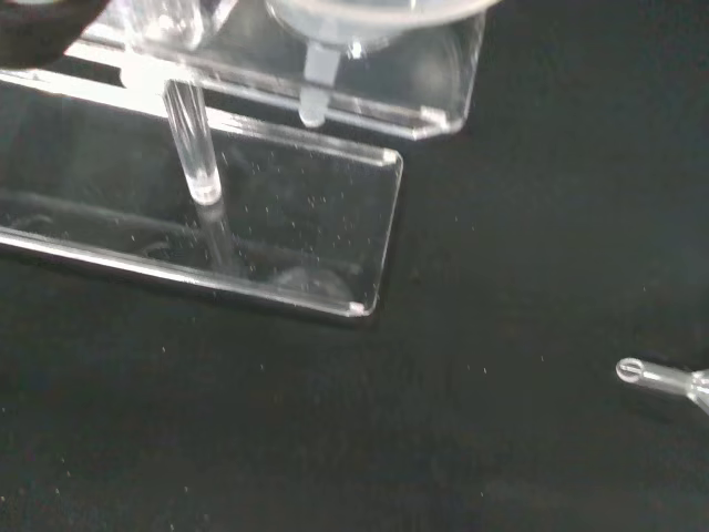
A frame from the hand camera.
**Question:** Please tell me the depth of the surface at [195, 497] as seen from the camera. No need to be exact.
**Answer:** 31 centimetres

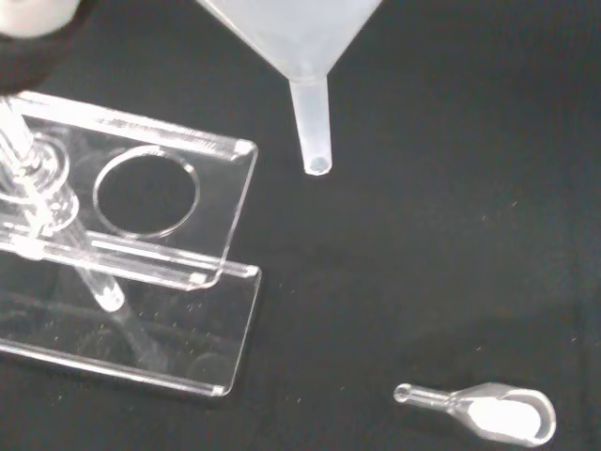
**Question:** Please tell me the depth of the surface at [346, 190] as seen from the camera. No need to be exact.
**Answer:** 48 centimetres

